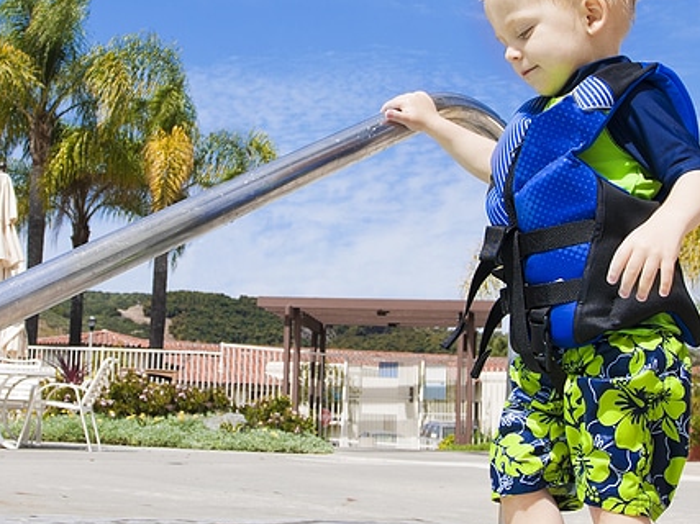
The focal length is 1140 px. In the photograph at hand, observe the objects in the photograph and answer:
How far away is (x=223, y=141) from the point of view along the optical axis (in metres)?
28.2

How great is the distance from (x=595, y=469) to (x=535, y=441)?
0.15 m

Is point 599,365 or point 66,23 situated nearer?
point 599,365

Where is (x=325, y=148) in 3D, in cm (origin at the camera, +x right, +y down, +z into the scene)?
(-5, -21, 209)

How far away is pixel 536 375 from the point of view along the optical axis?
187 centimetres

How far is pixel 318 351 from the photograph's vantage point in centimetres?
2262

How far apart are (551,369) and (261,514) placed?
12.2 feet

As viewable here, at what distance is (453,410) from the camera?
892 inches

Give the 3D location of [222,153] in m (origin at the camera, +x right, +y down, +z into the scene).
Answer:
(-3.17, -2.70, 28.10)

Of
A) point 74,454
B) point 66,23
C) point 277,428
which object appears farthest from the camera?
point 66,23

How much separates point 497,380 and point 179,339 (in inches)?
1435

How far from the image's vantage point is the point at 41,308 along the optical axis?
5.28 ft

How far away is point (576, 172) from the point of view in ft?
6.09

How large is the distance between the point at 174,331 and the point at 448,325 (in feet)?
125

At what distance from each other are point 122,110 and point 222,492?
18.7m

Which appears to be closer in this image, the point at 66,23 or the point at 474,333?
the point at 474,333

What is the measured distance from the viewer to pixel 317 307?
19.8 meters

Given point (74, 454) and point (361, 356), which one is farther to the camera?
point (361, 356)

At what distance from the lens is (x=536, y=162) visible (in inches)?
74.8

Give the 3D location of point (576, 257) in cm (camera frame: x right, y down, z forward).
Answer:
(35, -1, 181)

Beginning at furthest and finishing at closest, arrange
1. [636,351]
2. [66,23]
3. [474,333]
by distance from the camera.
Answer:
[66,23]
[474,333]
[636,351]

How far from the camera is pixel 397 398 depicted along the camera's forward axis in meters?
22.0

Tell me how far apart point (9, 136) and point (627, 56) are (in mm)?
25530
